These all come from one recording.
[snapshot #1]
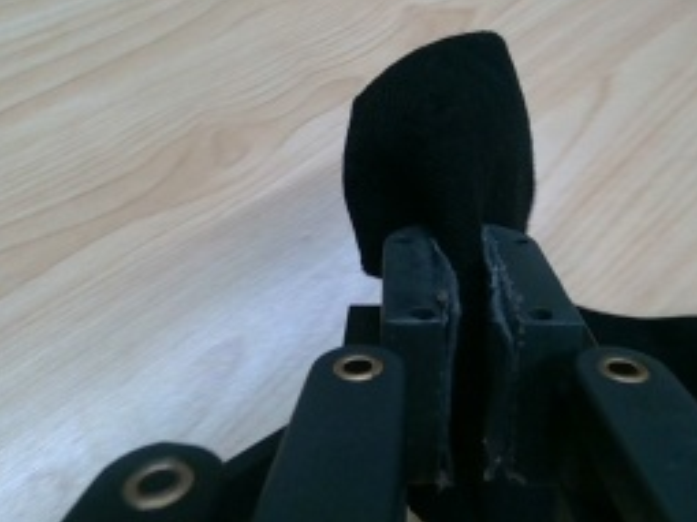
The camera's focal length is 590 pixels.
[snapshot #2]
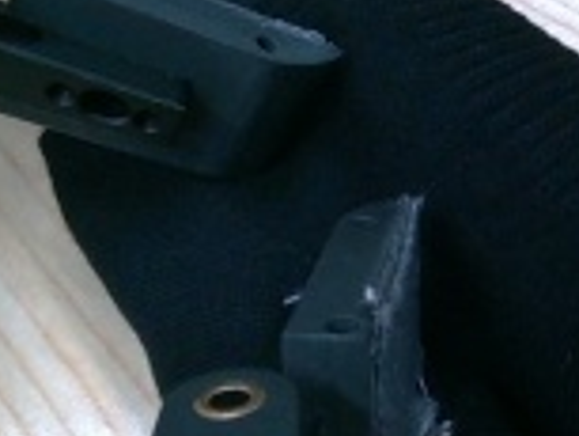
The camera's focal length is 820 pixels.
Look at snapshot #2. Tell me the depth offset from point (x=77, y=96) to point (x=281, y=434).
-1.3 inches
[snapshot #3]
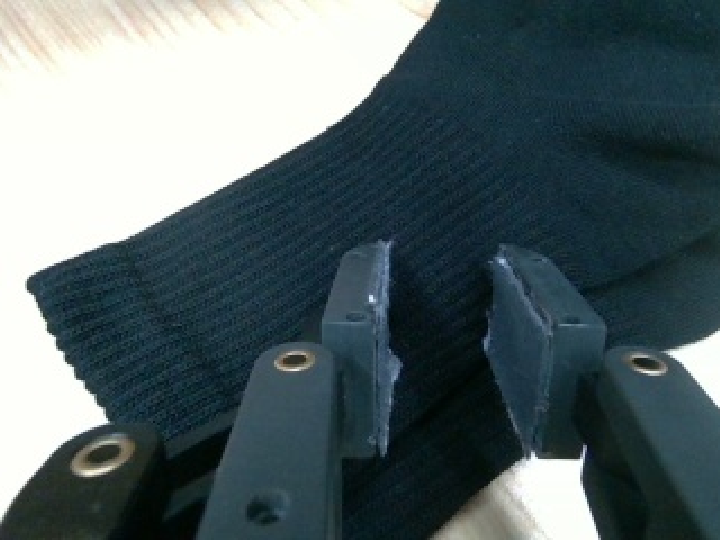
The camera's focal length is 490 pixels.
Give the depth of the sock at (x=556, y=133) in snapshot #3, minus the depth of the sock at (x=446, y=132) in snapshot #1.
1.2 inches
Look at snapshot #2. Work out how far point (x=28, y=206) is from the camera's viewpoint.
6.7 inches
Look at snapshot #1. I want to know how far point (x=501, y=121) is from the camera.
4.2 inches
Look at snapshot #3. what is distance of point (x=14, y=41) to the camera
6.8 inches
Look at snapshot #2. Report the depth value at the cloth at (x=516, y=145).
3.9 inches
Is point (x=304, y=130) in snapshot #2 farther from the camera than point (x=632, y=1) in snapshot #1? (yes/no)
no
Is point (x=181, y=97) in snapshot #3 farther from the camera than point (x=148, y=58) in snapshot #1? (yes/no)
no
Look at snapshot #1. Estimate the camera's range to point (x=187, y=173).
7.5 inches
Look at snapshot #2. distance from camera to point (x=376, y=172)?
4.3 inches
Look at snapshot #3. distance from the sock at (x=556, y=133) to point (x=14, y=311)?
5.7 inches
